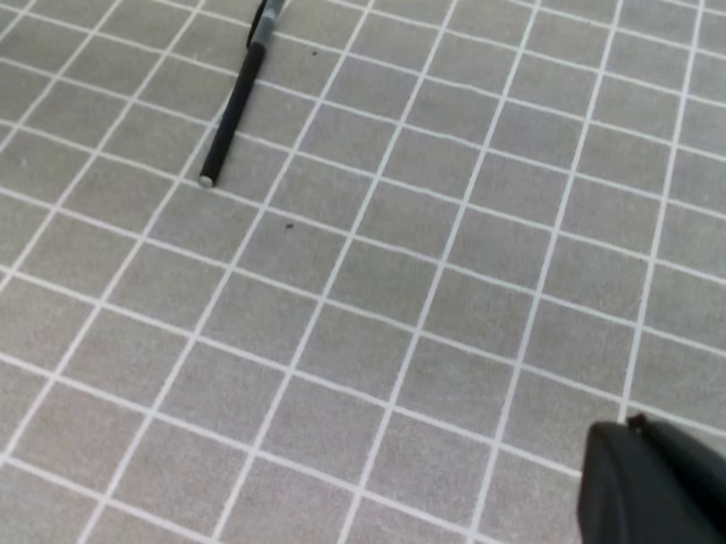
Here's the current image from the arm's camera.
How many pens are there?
One
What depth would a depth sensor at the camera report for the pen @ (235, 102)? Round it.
~38 centimetres.
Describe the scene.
A gray surface marked with a grid of white lines fills most of the view. A dark, pen-like object lies near the top left, partly cut off by the edge of the photo. Part of a black gripper shows at the bottom right.
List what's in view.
Tiled surface, black pen, part of a dark gripper
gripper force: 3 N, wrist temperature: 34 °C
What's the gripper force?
3 N
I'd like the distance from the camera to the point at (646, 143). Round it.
~39 centimetres.
